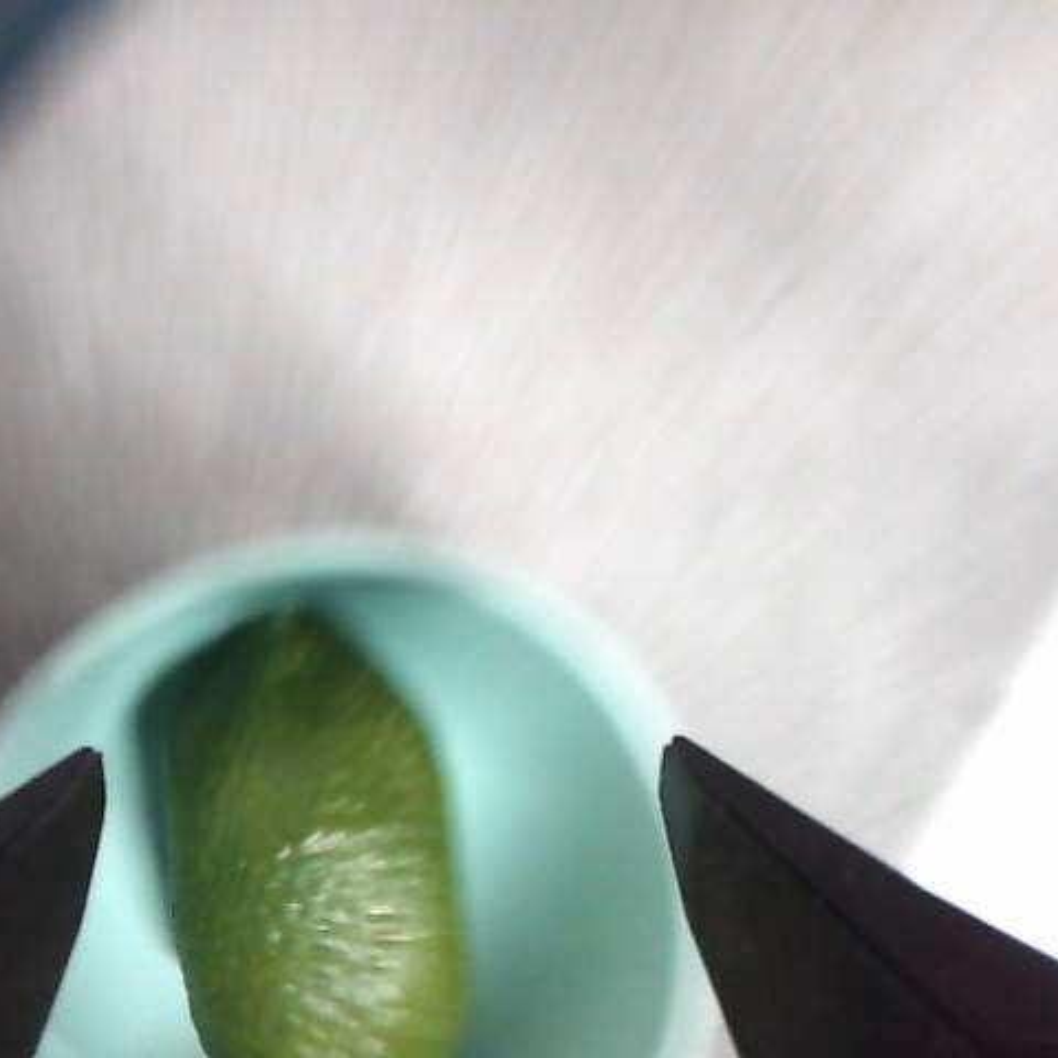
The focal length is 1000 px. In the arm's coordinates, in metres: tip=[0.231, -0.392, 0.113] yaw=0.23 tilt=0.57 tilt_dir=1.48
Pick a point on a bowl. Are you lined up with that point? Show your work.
Bowl: pixel (547, 730)
Spot straight below the gripper: (343, 755)
Gap right in the image ≈ 0.039 m
Gap up in the image ≈ 0.003 m
Image right, in the arm's axes = (cos(yaw), sin(yaw)) = (cos(0.23), sin(0.23)) = (0.974, 0.228)
Image up, in the arm's axes = (-sin(yaw), cos(yaw)) = (-0.228, 0.974)
Move = gap right × image right + gap up × image up = 0.039 × (0.974, 0.228) + 0.003 × (-0.228, 0.974) = (0.037, 0.012) m
Goal = tip + move = (0.231, -0.392) + (0.037, 0.012) = (0.268, -0.380) m
Length of the move = √(0.037² + 0.012²) = 0.039 m
Lined up (within 0.02 m)? 0.039 ≥ 0.02, so no
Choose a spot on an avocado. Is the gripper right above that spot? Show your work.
Avocado: pixel (316, 884)
Spot straight below the gripper: (343, 755)
Gap right in the image ≈ -0.005 m
Gap up in the image ≈ -0.019 m
Image right, in the arm's axes = (cos(yaw), sin(yaw)) = (cos(0.23), sin(0.23)) = (0.974, 0.228)
Image up, in the arm's axes = (-sin(yaw), cos(yaw)) = (-0.228, 0.974)
Move = gap right × image right + gap up × image up = -0.005 × (0.974, 0.228) + (-0.019) × (-0.228, 0.974) = (-0.001, -0.020) m
Goal = tip + move = (0.231, -0.392) + (-0.001, -0.020) = (0.230, -0.412) m
Length of the move = √((-0.001)² + (-0.020)²) = 0.02002 m
Lined up (within 0.02 m)? 0.02002 ≥ 0.02, so no
